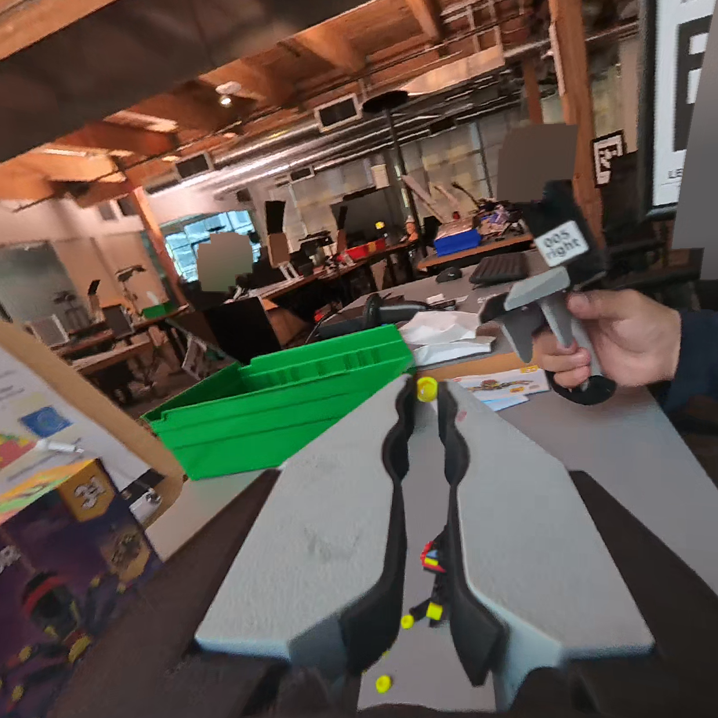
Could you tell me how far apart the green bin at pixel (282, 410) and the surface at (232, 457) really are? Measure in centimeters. The distance is about 10.9 centimeters.
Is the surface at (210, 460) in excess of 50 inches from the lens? No.
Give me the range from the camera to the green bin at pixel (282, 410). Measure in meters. I'd estimate 0.546 meters.
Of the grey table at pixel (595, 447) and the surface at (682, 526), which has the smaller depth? Closer: the surface at (682, 526)
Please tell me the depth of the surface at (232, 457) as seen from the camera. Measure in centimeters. 60.0 centimeters from the camera.
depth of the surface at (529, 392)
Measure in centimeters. Maybe 54.1 centimeters.
